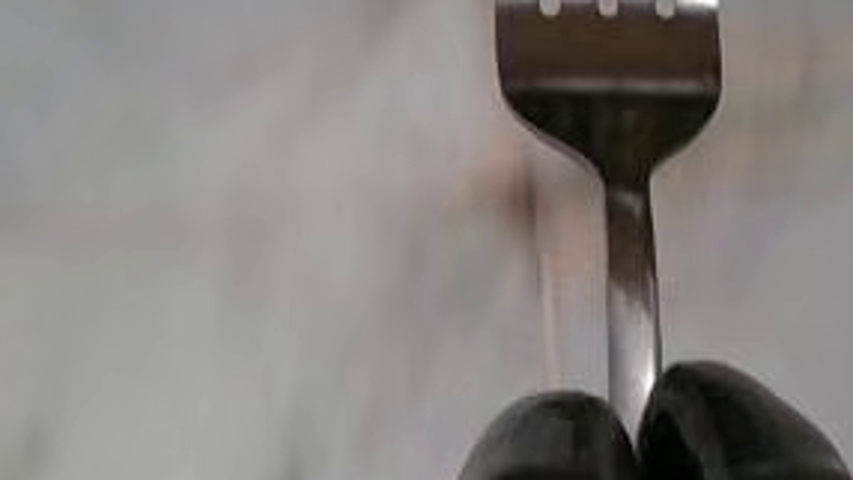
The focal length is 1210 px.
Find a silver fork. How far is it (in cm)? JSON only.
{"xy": [618, 87], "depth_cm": 12.5}
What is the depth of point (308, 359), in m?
0.678
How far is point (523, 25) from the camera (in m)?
0.127
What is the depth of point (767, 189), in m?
0.642
